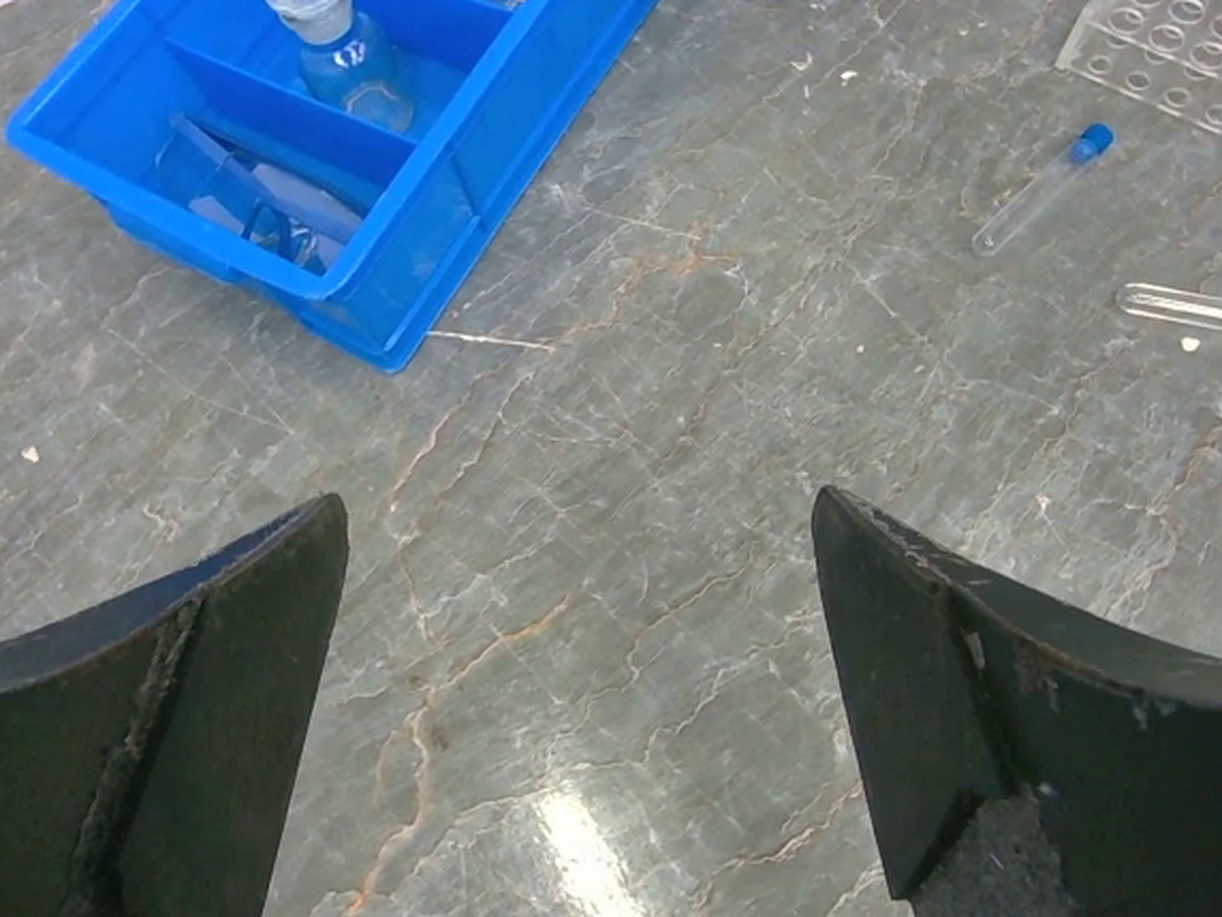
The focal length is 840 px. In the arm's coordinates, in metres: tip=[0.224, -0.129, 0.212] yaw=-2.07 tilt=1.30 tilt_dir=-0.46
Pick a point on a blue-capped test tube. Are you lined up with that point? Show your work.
Blue-capped test tube: at (1026, 206)
Spot straight below the gripper: (658, 656)
Error right in the picture ≈ 0.178 m
Error up in the picture ≈ 0.197 m
Picture right, in the arm's axes = (cos(yaw), sin(yaw)) = (cos(-2.07), sin(-2.07)) = (-0.479, -0.878)
Picture up, in the arm's axes = (-sin(yaw), cos(yaw)) = (0.878, -0.479)
Move = error right × picture right + error up × picture up = 0.178 × (-0.479, -0.878) + 0.197 × (0.878, -0.479) = (0.088, -0.251) m
Goal = tip + move = (0.224, -0.129) + (0.088, -0.251) = (0.312, -0.380) m
Distance to move = √(0.088² + (-0.251)²) = 0.266 m
Lined up (within 0.02 m)? 0.266 ≥ 0.02, so no
